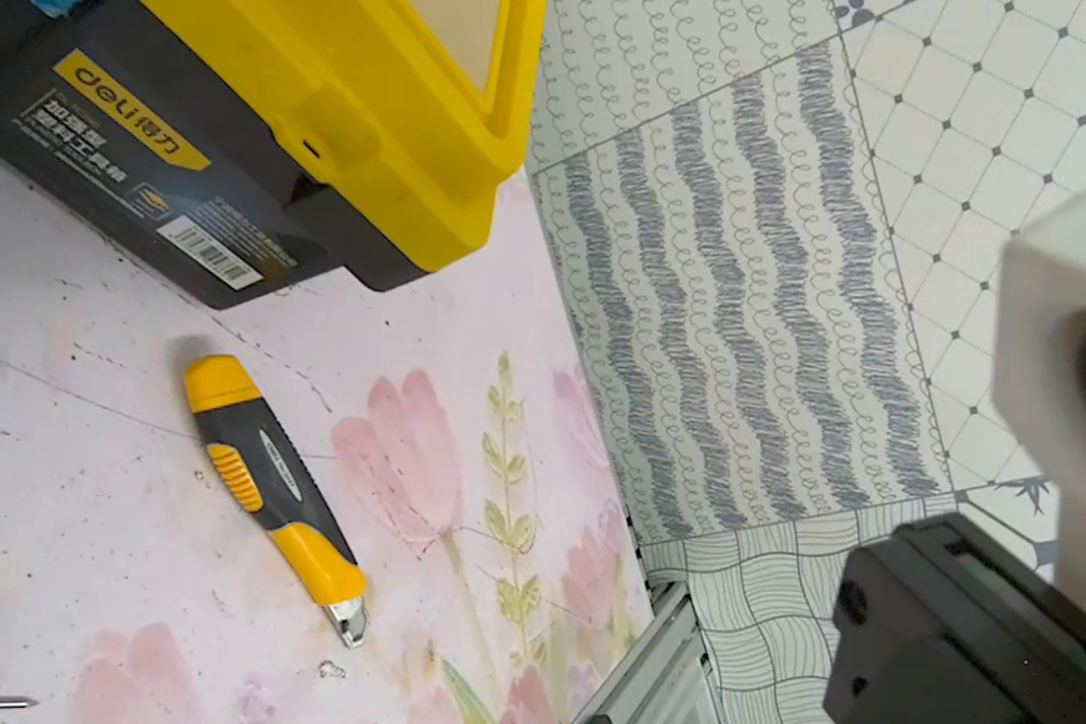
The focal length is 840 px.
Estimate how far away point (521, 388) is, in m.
0.637
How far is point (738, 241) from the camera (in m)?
0.725
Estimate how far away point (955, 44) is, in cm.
62.2
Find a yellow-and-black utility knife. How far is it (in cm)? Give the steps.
Pixel: (250, 448)
Edge pixels: (194, 364), (366, 630)
Span in the image = √((366 - 194)² + (630 - 364)²) = 317 px
Physical span ≈ 15.5 cm
Distance = focal length × physical span / span in the image = 840 × 15.5 / 317 = 41.1 cm
